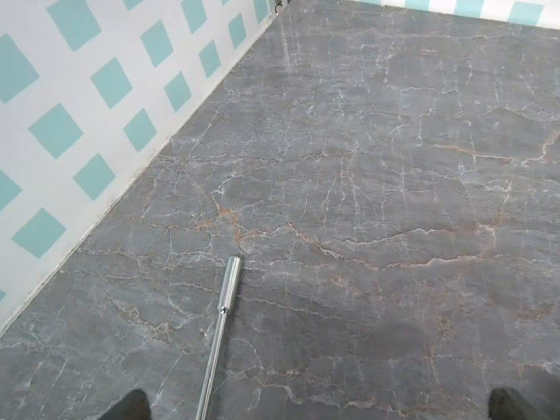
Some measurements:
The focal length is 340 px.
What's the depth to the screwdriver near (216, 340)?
around 7.6 in
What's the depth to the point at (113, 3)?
around 11.8 in
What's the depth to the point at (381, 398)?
around 6.7 in
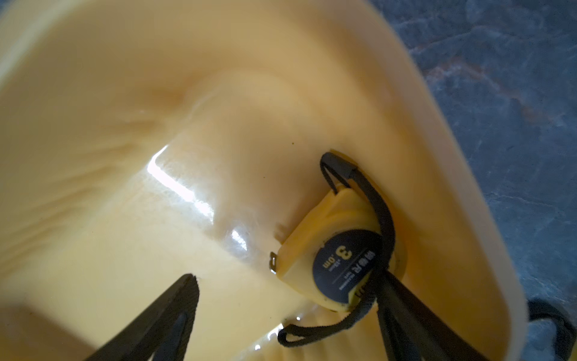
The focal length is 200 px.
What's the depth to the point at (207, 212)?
around 4.5 in
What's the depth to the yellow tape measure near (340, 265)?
around 3.7 in
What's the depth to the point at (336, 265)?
around 3.7 in
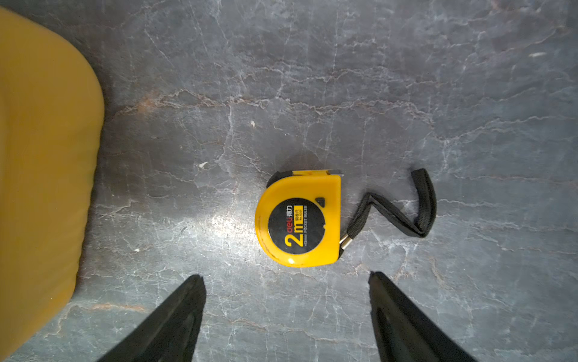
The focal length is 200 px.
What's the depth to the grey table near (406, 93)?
around 5.1 in
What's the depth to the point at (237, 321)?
around 7.0 in
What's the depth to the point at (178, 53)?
around 5.4 in
